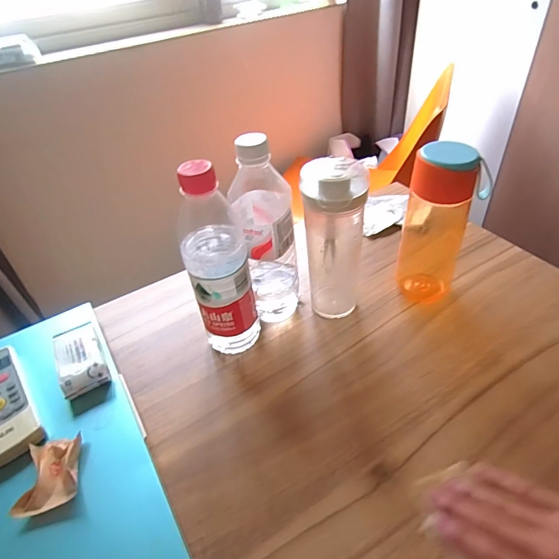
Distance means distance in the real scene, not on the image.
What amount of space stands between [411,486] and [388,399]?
0.085 meters

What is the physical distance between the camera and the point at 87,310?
51.1cm

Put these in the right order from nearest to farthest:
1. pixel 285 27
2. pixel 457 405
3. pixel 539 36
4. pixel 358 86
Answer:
1. pixel 457 405
2. pixel 539 36
3. pixel 285 27
4. pixel 358 86

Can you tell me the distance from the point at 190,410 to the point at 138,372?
87mm

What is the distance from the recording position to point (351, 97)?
1.583 metres

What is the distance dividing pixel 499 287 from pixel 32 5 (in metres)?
1.325

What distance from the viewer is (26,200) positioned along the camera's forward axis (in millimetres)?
1134

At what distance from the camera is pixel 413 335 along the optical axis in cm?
46.3

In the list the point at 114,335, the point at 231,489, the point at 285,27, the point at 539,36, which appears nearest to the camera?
the point at 231,489

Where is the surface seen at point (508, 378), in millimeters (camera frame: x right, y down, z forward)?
(245, 105, 417)

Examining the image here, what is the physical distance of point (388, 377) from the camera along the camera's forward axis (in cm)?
42.7

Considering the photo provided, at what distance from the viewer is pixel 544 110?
1119 millimetres

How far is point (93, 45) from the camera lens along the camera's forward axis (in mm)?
1140

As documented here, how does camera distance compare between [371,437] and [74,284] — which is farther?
[74,284]

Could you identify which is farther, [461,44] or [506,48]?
[461,44]

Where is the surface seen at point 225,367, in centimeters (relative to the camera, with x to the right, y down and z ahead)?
(-6.2, 10.0, 45.4)

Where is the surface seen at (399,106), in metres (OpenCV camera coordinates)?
(0.477, -0.686, 1.527)

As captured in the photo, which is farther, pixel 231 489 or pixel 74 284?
pixel 74 284

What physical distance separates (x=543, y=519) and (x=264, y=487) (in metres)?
0.221

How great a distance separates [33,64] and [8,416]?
37.56 inches

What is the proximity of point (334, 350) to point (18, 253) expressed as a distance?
3.527ft

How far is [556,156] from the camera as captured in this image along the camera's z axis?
1.139m

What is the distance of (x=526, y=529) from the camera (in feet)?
0.967
